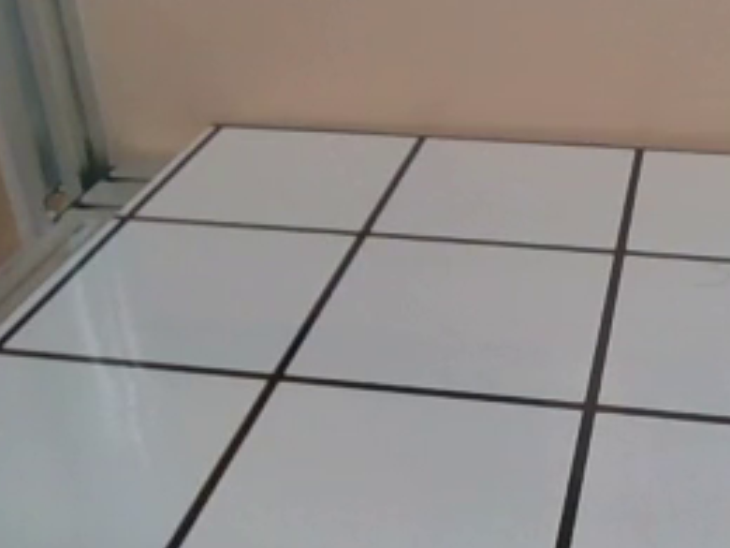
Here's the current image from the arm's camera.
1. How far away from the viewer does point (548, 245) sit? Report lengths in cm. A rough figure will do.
42
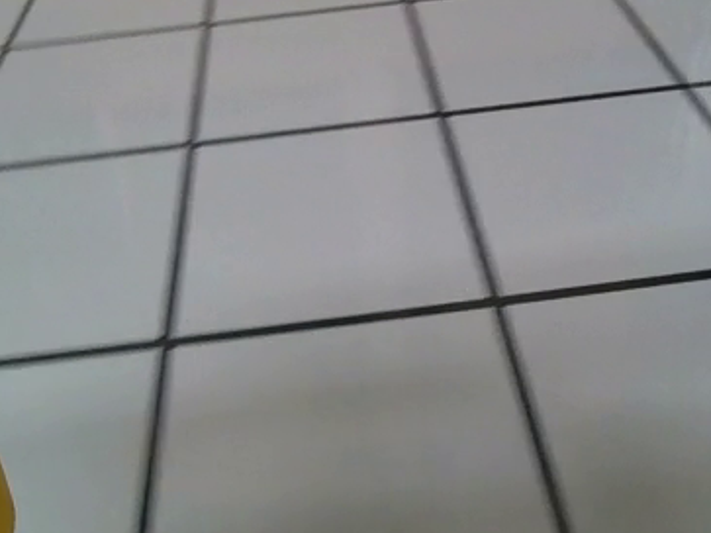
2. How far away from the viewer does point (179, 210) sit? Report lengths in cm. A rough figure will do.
28
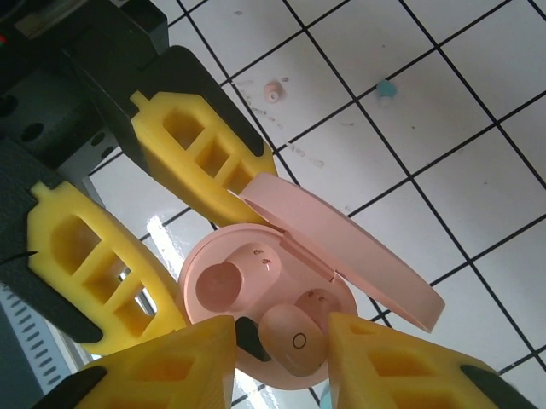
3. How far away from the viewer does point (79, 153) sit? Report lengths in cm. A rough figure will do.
12
